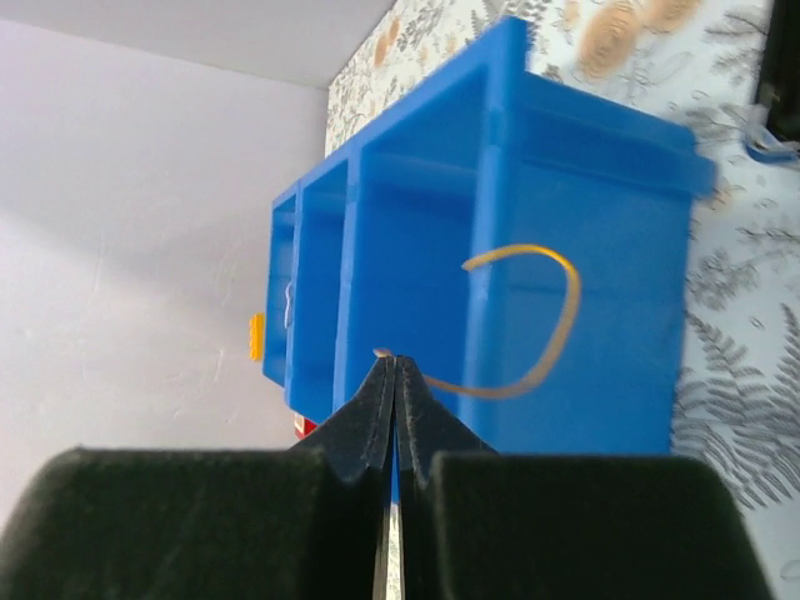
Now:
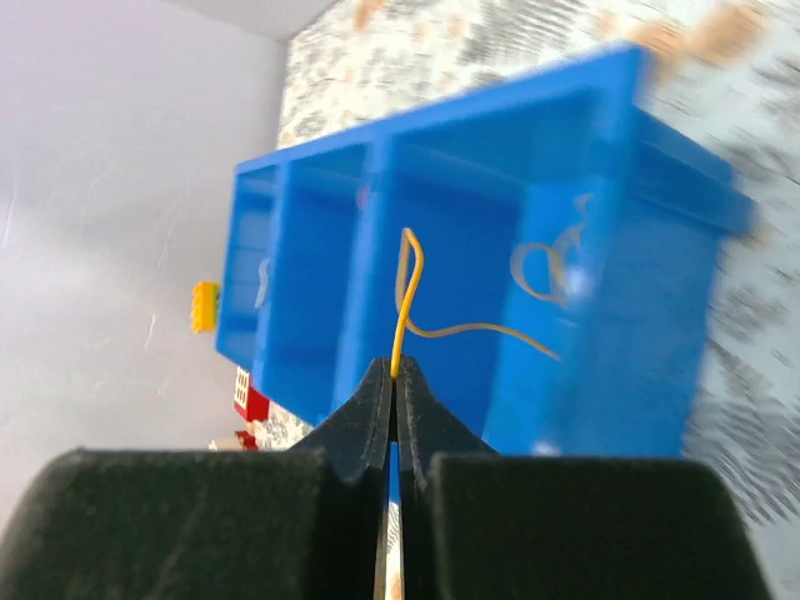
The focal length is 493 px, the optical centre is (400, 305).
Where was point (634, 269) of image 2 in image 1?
[555, 237]
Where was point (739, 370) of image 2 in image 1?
[718, 342]
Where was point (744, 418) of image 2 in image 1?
[727, 394]
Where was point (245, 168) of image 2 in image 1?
[278, 202]
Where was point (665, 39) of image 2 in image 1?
[621, 16]
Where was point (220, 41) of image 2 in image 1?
[266, 96]
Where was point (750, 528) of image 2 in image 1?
[748, 521]
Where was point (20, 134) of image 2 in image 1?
[104, 198]
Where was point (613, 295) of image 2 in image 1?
[528, 264]
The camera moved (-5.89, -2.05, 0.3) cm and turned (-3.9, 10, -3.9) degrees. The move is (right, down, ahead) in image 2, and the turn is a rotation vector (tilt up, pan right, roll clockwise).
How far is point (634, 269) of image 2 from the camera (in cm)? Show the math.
In image 1: (555, 237)
Lens distortion: small
With the camera's turn undone = (555, 237) rotated by (3.9, -10, 3.9) degrees = (471, 213)
Parallax in x = 471 - 634 = -163 px
Pixels from centre = 471 - 400 = 71 px
Depth = (focal length * move right - pixels from centre * move ahead) / parallax = (493 * (-5.89) - 71 * 0.3) / (-163) = (-2903.77 - 21.3) / (-163) = -2925.07 / (-163) = 17.9 cm
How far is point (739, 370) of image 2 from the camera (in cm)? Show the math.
In image 1: (718, 342)
Lens distortion: small
With the camera's turn undone = (718, 342) rotated by (3.9, -10, 3.9) degrees = (605, 323)
Parallax in x = 605 - 739 = -134 px
Pixels from centre = 605 - 400 = 205 px
Depth = (focal length * move right - pixels from centre * move ahead) / parallax = (493 * (-5.89) - 205 * 0.3) / (-134) = (-2903.77 - 61.5) / (-134) = -2965.27 / (-134) = 22.1 cm
